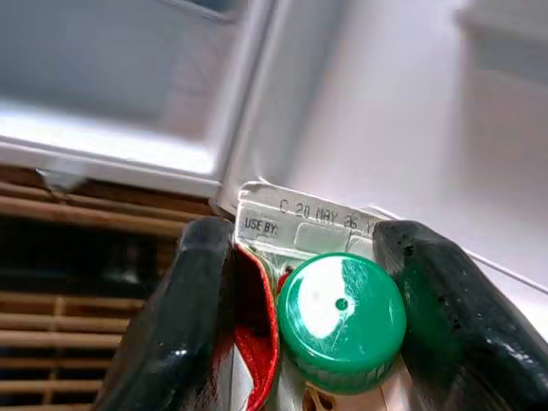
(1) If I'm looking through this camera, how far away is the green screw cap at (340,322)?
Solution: That's 76 millimeters.
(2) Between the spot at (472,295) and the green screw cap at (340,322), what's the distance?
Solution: Best guess: 25 millimeters.
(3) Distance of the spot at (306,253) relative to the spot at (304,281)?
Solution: Close to 26 millimeters.
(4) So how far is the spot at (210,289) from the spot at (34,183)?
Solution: approx 421 millimeters
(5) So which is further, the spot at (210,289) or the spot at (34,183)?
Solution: the spot at (34,183)
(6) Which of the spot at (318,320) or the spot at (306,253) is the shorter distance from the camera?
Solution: The spot at (318,320).
